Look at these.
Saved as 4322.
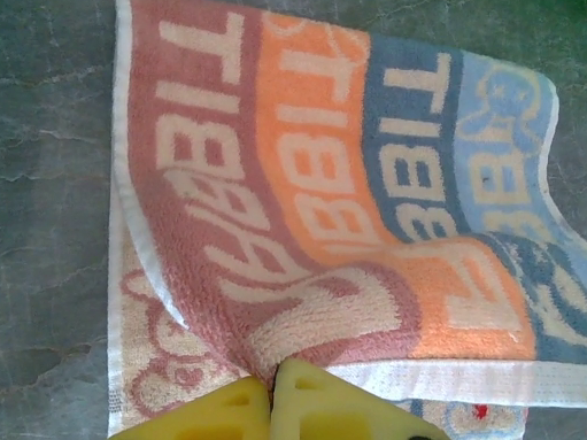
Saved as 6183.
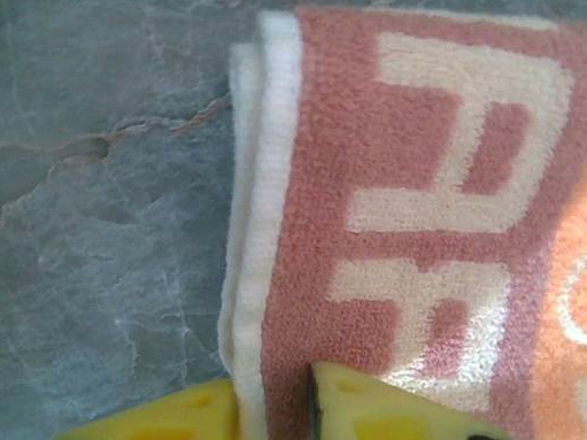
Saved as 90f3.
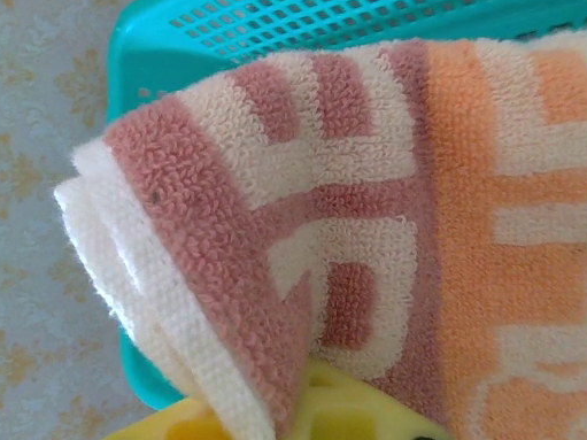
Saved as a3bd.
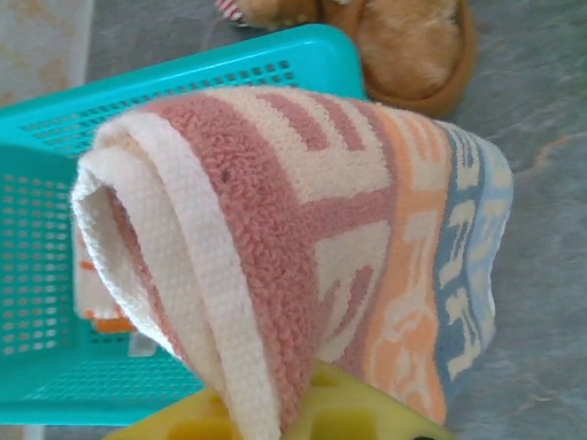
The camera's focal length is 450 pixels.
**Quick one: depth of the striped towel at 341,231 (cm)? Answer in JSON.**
{"answer_cm": 8.6}

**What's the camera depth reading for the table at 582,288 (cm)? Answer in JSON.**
{"answer_cm": 34.3}

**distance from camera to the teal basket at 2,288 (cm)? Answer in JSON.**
{"answer_cm": 38.9}

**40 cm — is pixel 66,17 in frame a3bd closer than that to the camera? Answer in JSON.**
{"answer": false}

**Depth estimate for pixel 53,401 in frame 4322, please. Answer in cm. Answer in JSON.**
{"answer_cm": 19.7}

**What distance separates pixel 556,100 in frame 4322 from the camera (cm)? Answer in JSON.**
{"answer_cm": 29.8}

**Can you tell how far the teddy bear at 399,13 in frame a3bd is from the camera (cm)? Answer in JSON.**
{"answer_cm": 30.2}

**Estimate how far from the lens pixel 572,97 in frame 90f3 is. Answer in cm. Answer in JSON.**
{"answer_cm": 9.5}

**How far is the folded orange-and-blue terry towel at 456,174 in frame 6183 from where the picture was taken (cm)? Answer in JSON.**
{"answer_cm": 9.2}

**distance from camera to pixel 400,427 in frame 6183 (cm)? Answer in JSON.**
{"answer_cm": 6.5}

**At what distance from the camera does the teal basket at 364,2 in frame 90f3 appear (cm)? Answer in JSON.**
{"answer_cm": 25.2}

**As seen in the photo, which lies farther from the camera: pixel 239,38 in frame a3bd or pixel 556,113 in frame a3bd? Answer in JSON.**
{"answer": "pixel 239,38 in frame a3bd"}

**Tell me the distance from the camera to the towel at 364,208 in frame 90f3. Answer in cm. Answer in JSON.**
{"answer_cm": 9.2}

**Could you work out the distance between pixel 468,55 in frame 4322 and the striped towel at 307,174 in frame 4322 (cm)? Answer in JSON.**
{"answer_cm": 12.7}

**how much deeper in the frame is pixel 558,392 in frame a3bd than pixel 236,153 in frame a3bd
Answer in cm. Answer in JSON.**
{"answer_cm": 27.1}

